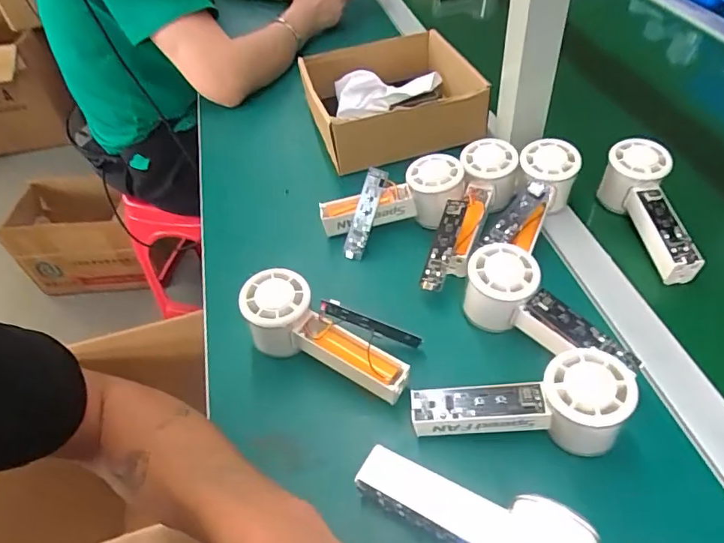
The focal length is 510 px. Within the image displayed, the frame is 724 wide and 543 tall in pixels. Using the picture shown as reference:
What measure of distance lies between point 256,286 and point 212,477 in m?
0.160

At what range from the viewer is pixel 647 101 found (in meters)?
0.714

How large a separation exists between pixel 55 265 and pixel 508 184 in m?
1.530

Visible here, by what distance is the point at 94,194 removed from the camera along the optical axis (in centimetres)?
160.5

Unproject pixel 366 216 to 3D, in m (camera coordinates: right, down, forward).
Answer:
(0.005, -0.056, 0.518)

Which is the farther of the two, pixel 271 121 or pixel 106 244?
pixel 106 244

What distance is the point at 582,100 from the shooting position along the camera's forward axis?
2.245 ft

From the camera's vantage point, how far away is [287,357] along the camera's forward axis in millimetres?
446

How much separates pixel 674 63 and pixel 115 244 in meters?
1.441

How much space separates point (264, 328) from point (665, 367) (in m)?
0.317

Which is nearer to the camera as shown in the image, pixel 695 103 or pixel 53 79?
pixel 695 103

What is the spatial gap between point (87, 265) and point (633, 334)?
155.6 centimetres

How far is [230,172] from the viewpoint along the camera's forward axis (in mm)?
696

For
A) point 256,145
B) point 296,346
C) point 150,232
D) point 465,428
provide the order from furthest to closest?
point 150,232 → point 256,145 → point 296,346 → point 465,428

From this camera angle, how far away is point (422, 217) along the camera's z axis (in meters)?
0.532

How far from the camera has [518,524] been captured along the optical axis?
0.981 feet

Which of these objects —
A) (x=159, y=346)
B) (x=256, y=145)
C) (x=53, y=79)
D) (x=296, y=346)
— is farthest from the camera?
(x=53, y=79)

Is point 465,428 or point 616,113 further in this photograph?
point 616,113

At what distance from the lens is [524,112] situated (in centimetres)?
54.2

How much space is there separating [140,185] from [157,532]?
0.655 metres

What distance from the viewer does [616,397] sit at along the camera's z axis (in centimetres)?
32.9

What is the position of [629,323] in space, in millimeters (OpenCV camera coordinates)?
(227, 44, 429)

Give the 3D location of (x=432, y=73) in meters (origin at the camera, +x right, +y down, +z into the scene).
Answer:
(0.097, -0.272, 0.699)
